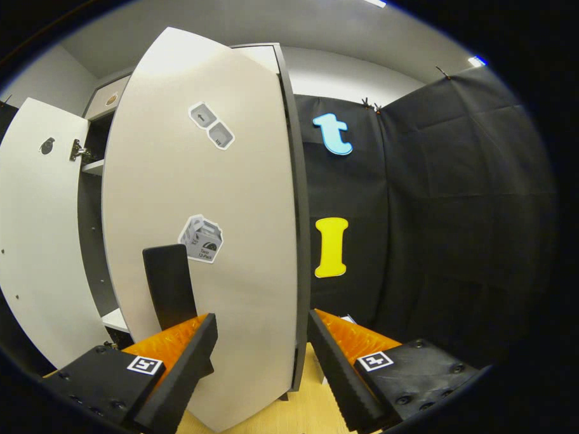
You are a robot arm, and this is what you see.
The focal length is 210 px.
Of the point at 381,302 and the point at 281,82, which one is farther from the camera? The point at 381,302.
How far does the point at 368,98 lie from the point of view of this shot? About 115.7 centimeters.
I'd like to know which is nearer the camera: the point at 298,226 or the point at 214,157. The point at 214,157.
